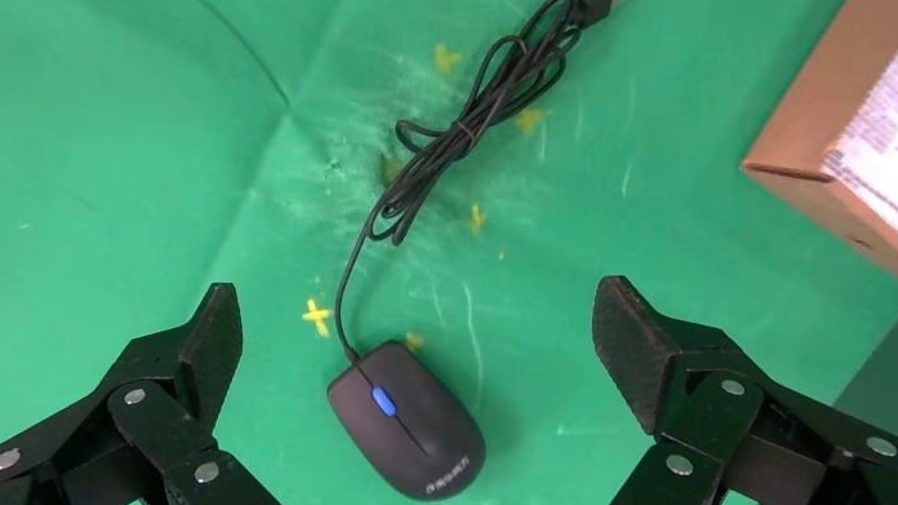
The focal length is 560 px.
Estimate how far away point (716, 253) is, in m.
0.342
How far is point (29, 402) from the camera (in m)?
0.273
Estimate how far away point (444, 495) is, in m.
0.330
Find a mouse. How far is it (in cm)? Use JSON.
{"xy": [412, 428], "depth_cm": 31.1}
